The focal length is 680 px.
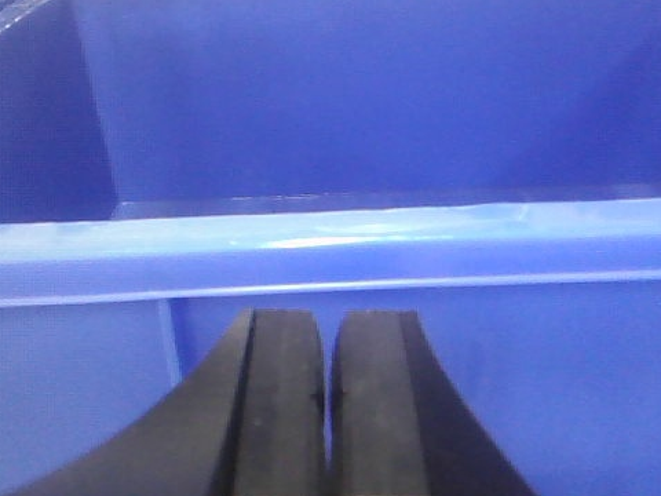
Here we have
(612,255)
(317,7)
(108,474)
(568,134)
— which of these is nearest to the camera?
(108,474)

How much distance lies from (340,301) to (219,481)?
0.091m

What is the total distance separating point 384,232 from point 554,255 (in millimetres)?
40

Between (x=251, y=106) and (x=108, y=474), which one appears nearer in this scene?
(x=108, y=474)

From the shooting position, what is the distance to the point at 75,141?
0.443 m

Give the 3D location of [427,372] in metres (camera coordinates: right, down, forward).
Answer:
(0.015, 0.019, 0.105)

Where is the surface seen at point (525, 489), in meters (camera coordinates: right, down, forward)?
(0.021, 0.026, 0.077)

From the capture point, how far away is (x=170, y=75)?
0.472m

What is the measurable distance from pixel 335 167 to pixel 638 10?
232mm

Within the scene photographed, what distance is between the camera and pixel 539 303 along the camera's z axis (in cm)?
17.7

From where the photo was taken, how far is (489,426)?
0.218 m

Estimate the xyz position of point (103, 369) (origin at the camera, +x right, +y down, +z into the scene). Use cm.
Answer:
(-6.1, 3.3, 18.4)

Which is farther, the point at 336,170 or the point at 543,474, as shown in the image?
the point at 336,170

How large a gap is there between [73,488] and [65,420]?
0.139 meters

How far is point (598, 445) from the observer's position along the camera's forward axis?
0.714 feet

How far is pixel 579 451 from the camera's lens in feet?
0.716

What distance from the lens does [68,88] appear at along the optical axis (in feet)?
1.426

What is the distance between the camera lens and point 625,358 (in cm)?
19.5

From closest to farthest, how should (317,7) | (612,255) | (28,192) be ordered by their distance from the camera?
(612,255)
(28,192)
(317,7)

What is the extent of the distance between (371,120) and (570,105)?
14.3cm

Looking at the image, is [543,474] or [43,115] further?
[43,115]

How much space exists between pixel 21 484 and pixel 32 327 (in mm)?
92

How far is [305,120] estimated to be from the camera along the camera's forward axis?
1.608 feet
